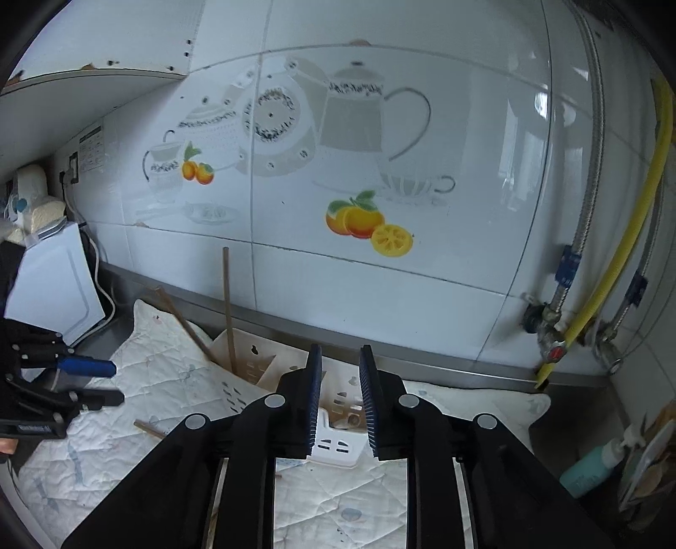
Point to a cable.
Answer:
(95,257)

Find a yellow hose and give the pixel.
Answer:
(613, 262)

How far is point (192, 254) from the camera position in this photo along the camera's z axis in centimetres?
36.6

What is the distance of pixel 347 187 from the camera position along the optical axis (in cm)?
26.3

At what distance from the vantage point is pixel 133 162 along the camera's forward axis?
0.312 meters

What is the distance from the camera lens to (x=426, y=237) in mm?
267

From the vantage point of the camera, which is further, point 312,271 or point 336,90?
point 312,271

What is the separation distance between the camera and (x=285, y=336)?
0.355 meters

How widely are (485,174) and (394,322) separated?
0.210 m

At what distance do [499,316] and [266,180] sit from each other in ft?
1.090

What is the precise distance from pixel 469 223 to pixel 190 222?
0.374 m

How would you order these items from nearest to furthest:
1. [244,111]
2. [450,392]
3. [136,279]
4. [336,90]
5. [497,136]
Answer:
[497,136] < [336,90] < [244,111] < [450,392] < [136,279]

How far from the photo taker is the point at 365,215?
0.896 ft

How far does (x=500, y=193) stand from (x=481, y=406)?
0.287 metres

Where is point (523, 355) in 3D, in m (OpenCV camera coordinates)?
(0.269, 0.099, 0.297)

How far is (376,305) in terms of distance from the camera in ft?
1.060

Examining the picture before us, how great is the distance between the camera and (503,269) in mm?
256

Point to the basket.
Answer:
[338, 410]

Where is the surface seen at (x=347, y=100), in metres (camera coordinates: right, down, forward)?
(0.010, -0.192, 0.217)

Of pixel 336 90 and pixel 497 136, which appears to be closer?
pixel 497 136
